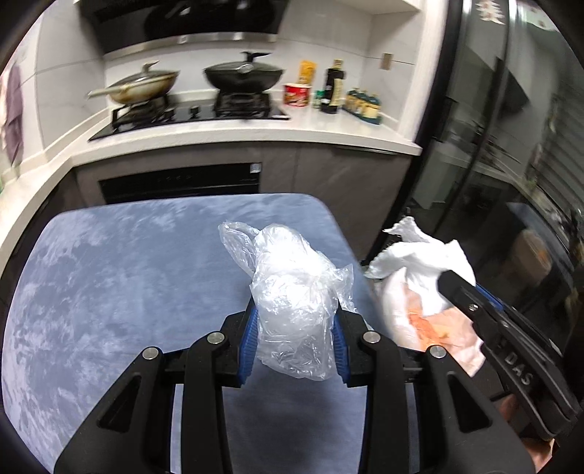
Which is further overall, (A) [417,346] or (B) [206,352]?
(A) [417,346]

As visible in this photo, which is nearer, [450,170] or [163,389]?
[163,389]

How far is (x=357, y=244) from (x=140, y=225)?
3.339 ft

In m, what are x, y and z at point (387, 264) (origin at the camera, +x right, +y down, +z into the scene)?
(0.067, 0.019, 0.148)

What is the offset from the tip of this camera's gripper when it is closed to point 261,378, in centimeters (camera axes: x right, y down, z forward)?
(-3.5, 12.3, 8.1)

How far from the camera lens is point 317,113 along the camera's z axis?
2.879ft

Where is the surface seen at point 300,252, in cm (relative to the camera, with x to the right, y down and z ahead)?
(0.4, 0.9, 12.1)

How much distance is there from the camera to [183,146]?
581mm

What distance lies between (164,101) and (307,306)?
1070 millimetres

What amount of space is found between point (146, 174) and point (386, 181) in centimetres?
92.3

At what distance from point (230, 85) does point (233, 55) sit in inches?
15.38

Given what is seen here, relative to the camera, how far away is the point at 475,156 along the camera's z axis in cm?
55.4

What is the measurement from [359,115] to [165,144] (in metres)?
0.864

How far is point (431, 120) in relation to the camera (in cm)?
72.9

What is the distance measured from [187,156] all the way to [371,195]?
74.2cm

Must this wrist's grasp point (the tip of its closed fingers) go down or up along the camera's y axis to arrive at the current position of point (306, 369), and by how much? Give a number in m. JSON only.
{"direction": "down", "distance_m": 0.048}

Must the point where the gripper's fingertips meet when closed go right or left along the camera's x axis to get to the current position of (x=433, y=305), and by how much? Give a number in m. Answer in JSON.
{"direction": "right", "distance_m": 0.103}

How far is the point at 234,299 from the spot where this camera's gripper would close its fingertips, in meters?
0.176

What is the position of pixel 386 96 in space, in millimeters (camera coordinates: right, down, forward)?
(464, -695, 885)

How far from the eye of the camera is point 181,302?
0.261m

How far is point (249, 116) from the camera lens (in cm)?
67.4

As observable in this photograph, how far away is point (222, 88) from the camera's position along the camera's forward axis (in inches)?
26.59

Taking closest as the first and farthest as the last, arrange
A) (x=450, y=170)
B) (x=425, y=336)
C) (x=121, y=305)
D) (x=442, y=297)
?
(x=442, y=297) → (x=121, y=305) → (x=425, y=336) → (x=450, y=170)

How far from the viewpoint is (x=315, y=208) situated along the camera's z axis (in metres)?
0.459

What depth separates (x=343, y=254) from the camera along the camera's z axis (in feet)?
1.228

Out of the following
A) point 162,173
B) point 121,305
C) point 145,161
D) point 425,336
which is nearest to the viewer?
point 121,305

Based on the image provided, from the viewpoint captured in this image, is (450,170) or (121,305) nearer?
(121,305)
